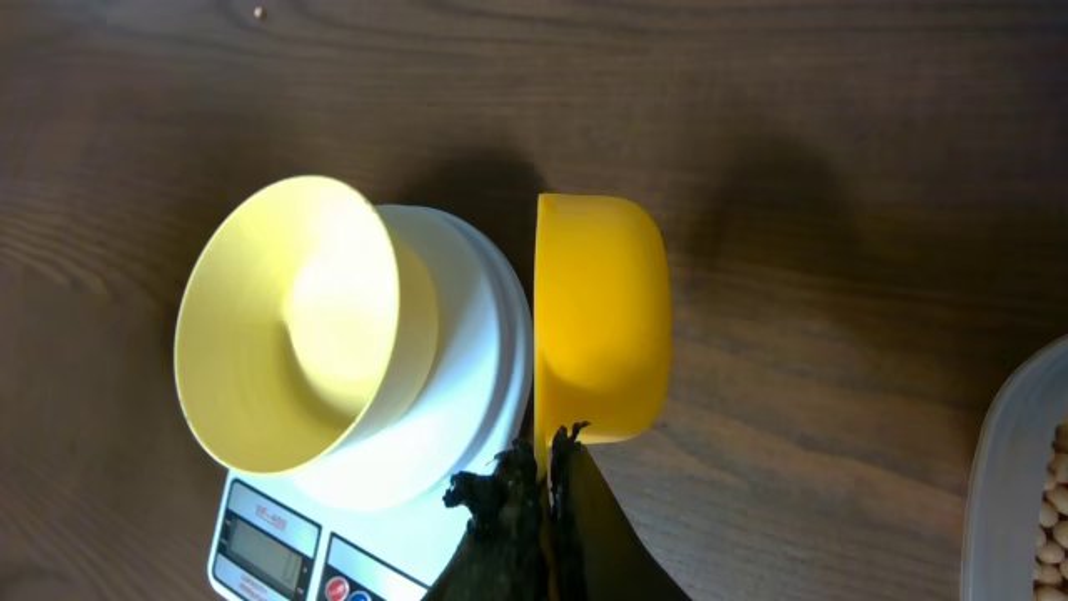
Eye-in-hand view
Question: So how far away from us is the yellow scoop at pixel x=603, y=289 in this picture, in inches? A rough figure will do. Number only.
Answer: 5

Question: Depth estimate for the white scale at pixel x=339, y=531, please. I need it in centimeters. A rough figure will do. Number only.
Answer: 25

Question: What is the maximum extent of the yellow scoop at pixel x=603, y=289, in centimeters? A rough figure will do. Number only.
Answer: 6

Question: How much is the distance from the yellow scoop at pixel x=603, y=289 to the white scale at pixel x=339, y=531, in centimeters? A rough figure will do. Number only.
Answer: 20

